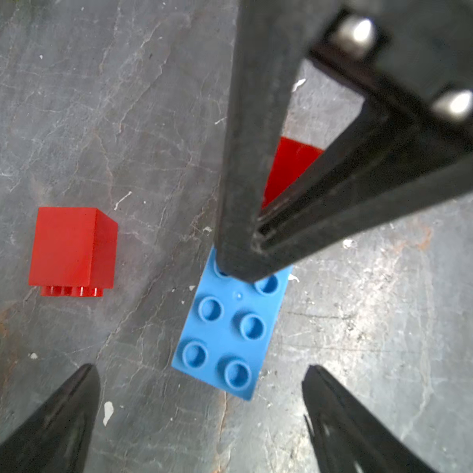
How far from the tips of my gripper is the blue lego brick @ (229, 327), in inches?
=> The fingertips are 0.9 inches from the blue lego brick @ (229, 327).
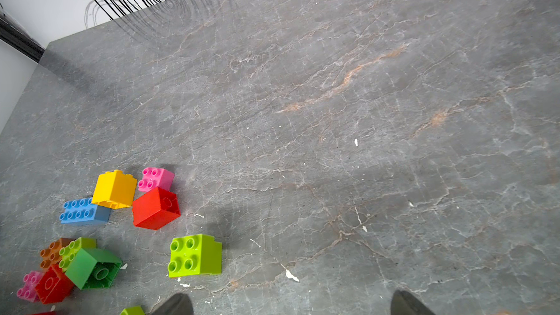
How far from the tips of my gripper is the lime cube @ (194, 255), in inches?
=> The fingertips are 5.0 inches from the lime cube @ (194, 255).
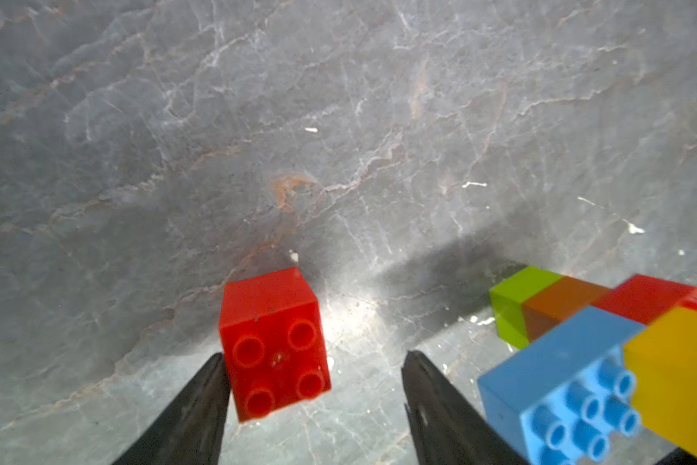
How far from the tips of my gripper is the loose brick @ (275, 341), in inches?
=> The fingertips are 0.8 inches from the loose brick @ (275, 341).
